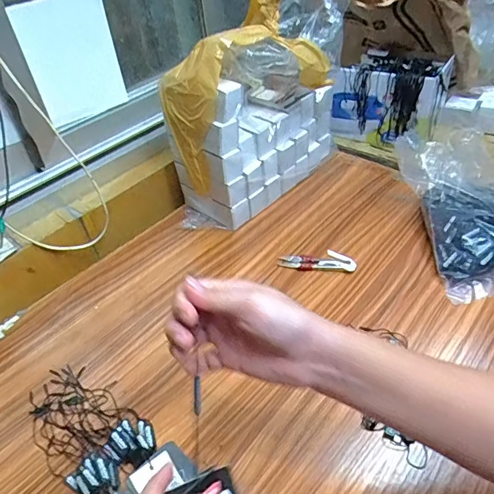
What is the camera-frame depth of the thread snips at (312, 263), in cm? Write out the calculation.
Edges: (278, 260), (356, 263)
Physical span across the view ≈ 11.2 cm
Span in the image = √((356 - 278)² + (263 - 260)²) = 78 px
Focal length ≈ 440 px
Distance from the camera = focal length · physical span / span in the image = 440 · 11.2 / 78 = 63.2 cm
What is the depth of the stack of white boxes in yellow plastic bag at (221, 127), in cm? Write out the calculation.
Edges: (234, 29), (234, 230)
Physical span across the view ≈ 32.0 cm
Span in the image = 230 - 29 = 201 px
Distance from the camera = focal length · physical span / span in the image = 440 · 32.0 / 201 = 70.0 cm
